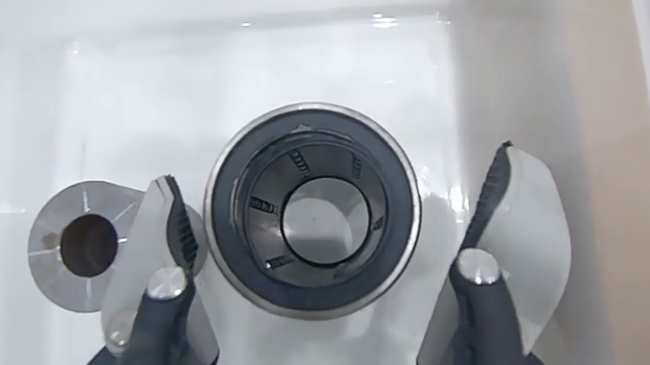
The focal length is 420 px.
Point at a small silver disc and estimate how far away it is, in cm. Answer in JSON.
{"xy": [77, 250], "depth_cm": 12.2}
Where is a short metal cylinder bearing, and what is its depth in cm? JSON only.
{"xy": [316, 220], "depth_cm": 16.8}
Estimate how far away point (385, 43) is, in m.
0.179
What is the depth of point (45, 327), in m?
0.167
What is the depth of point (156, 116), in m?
0.179
